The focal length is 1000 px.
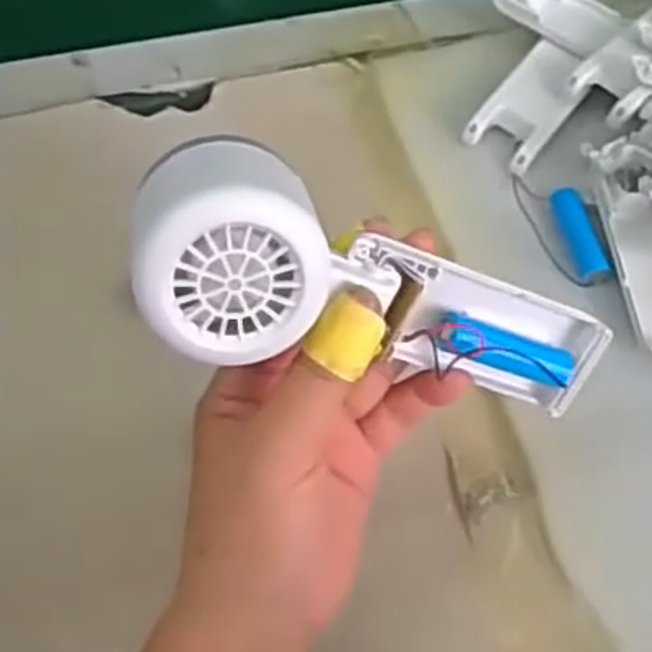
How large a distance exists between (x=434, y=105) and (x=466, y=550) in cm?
24.0

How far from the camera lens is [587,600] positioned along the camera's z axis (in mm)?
404

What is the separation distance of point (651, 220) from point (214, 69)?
250 mm

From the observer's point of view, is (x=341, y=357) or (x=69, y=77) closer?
(x=341, y=357)

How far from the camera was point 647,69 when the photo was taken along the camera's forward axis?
1.609 ft

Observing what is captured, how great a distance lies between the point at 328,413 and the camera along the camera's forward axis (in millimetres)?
314

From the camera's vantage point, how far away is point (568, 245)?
0.484m

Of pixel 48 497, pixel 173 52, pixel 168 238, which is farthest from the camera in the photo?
pixel 173 52

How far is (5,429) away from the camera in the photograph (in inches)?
17.77

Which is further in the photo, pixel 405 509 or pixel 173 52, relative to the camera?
pixel 173 52

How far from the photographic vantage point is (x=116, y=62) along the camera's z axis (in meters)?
0.555

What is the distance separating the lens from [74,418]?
18.29 inches

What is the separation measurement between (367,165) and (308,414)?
0.225 metres

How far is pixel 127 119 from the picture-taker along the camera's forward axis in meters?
0.529

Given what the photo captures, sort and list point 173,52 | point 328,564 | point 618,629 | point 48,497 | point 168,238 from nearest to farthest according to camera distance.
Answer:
point 168,238 < point 328,564 < point 618,629 < point 48,497 < point 173,52

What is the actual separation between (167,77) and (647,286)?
280mm

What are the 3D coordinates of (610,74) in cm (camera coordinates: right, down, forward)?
(14.7, -13.1, 50.9)

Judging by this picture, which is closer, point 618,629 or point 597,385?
point 618,629

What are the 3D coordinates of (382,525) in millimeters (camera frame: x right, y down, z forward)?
(23, 82, 421)

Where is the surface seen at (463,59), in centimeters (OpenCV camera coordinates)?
(7.7, -15.0, 55.3)

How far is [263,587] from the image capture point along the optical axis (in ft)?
1.013

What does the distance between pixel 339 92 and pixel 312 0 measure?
5.76 inches

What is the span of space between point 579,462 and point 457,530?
0.061m
